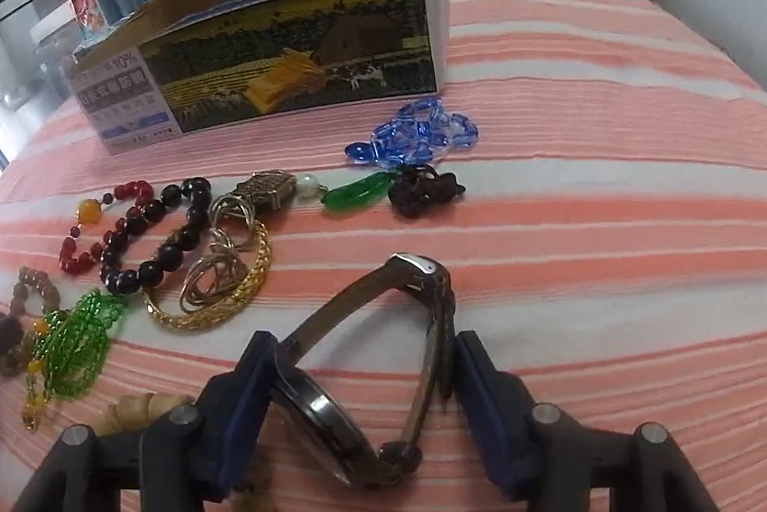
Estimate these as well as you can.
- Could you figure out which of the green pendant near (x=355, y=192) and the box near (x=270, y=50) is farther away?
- the box
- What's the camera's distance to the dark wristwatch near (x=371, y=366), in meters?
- roughly 0.126 meters
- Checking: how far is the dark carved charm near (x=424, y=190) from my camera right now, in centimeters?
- roughly 16.5 centimeters
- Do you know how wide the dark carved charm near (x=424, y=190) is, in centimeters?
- roughly 3.0 centimeters
